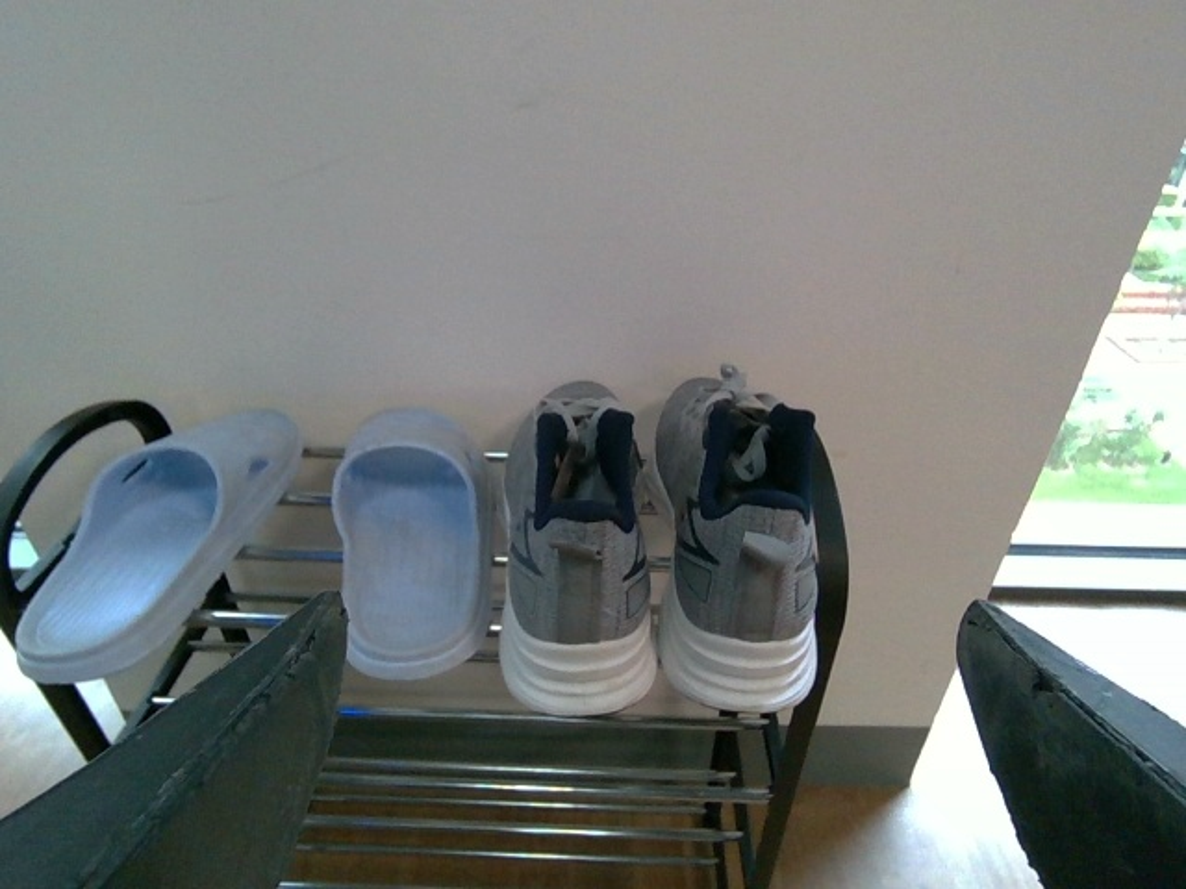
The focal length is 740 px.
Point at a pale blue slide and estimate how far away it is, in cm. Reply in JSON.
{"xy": [171, 510], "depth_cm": 45.5}
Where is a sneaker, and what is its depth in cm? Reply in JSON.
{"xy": [579, 652], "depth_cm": 37.3}
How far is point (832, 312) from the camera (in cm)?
53.1
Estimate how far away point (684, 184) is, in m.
0.48
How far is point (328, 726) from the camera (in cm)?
9.4
